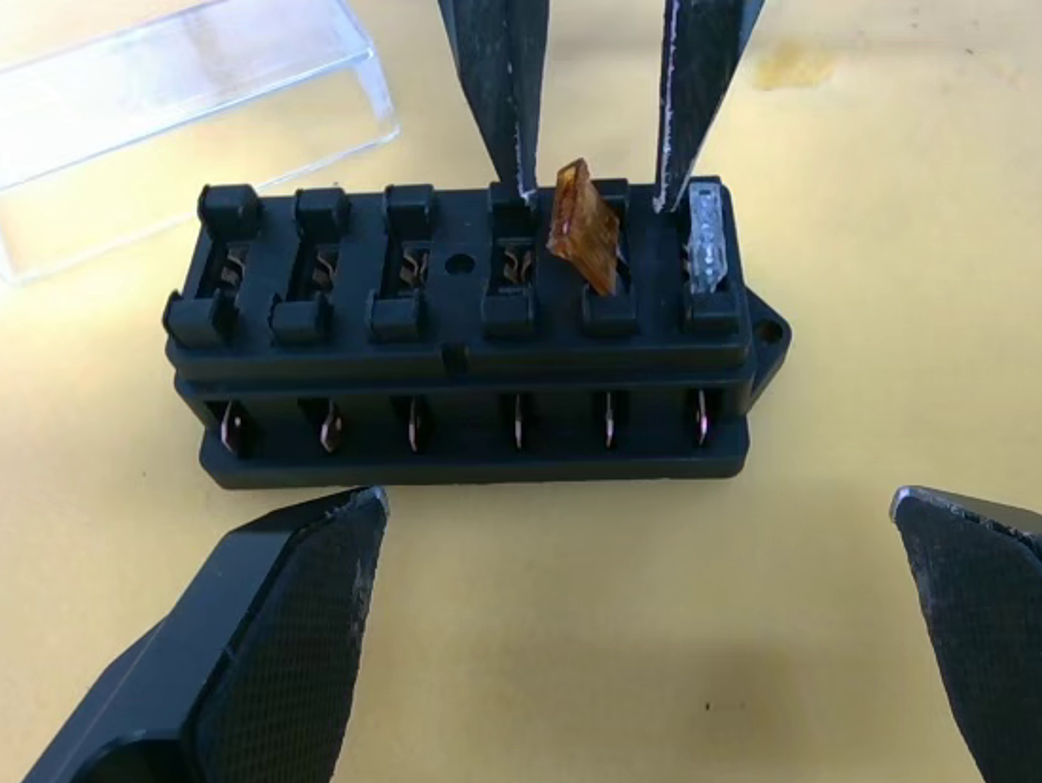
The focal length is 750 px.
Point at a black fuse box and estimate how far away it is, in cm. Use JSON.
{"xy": [395, 336], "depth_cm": 10.6}
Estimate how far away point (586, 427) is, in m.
0.119
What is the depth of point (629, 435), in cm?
12.0
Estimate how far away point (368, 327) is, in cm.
10.5
